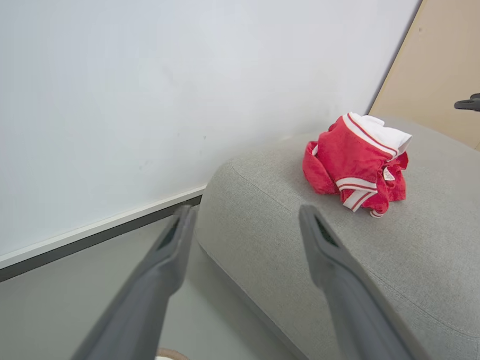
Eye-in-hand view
After flipping this image so top swaps with bottom, is the clothing on the left or right?
A) left
B) right
Answer: B) right
To centre the clothing in the next shot, should the wrist yaw left or right?
A) left
B) right
Answer: B) right
